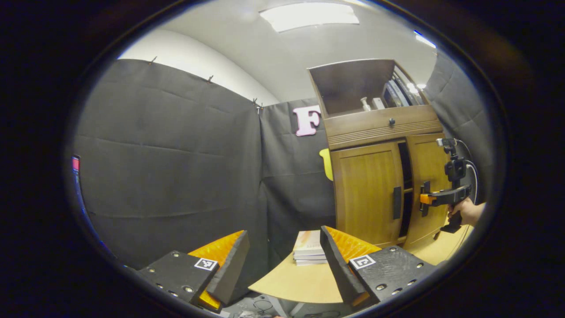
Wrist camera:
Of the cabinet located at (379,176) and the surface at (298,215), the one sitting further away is the surface at (298,215).
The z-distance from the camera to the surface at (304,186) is 1173 mm.
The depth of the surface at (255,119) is 1398 mm.
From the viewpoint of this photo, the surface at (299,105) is 1413 mm away.
